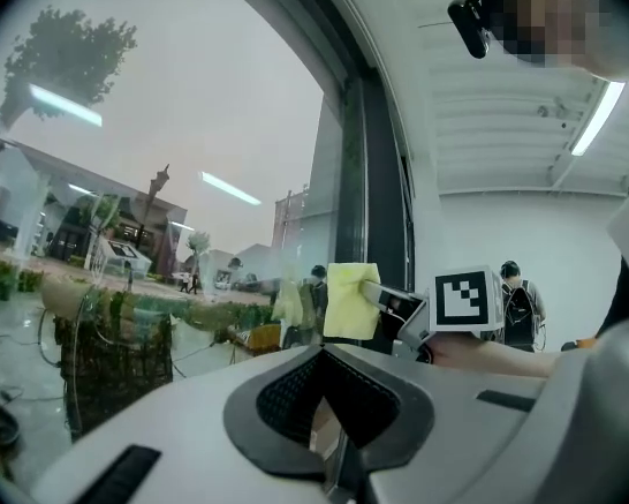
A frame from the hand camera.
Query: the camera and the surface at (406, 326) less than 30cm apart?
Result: yes
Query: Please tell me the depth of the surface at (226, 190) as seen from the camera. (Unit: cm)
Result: 41cm
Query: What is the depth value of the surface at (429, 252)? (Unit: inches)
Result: 50in
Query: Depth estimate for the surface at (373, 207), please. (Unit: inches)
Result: 23in
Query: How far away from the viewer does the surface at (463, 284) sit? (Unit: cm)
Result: 14cm
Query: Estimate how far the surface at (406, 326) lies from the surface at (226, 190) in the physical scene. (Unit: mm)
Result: 469mm
